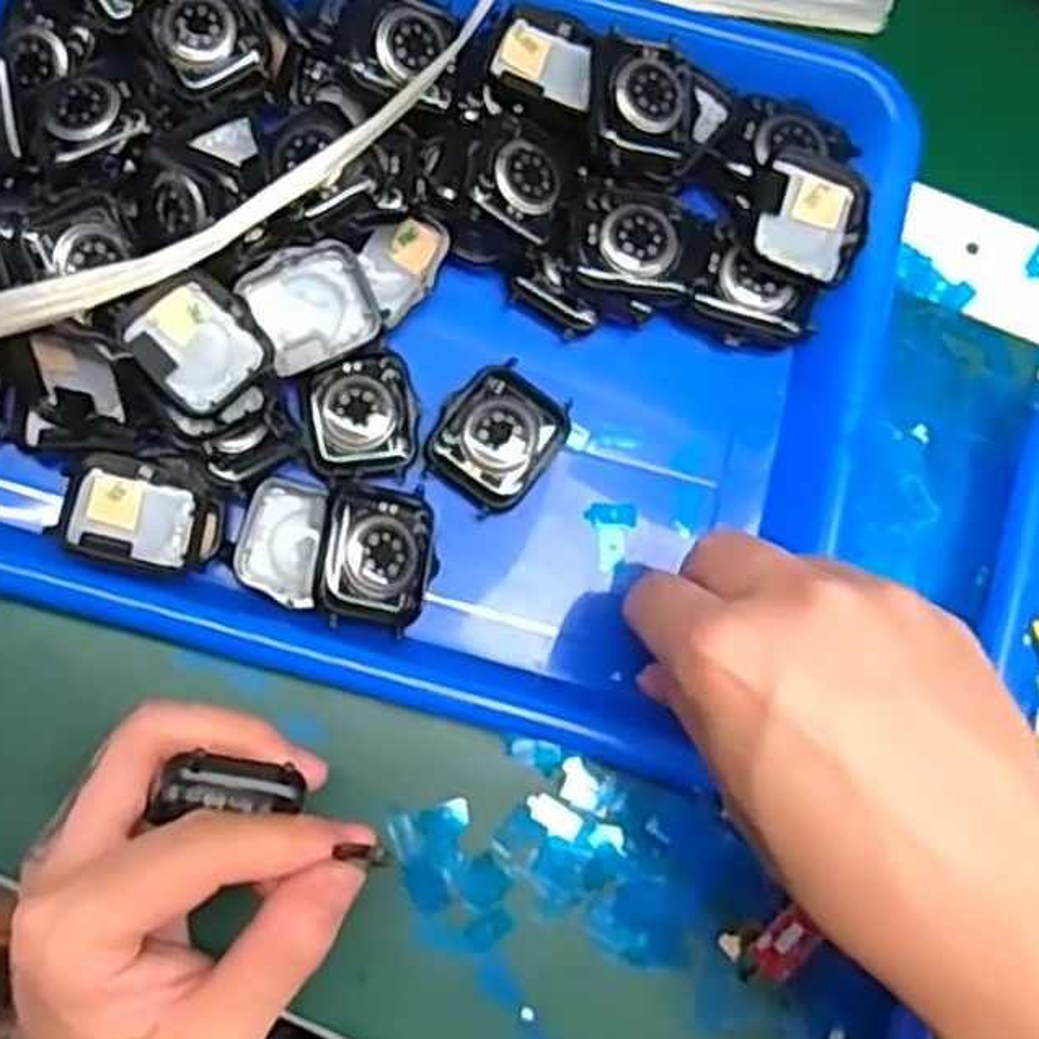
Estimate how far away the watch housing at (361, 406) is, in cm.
35.9
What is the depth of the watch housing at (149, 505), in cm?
34.3
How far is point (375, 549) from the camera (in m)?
0.34
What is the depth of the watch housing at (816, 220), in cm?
36.0
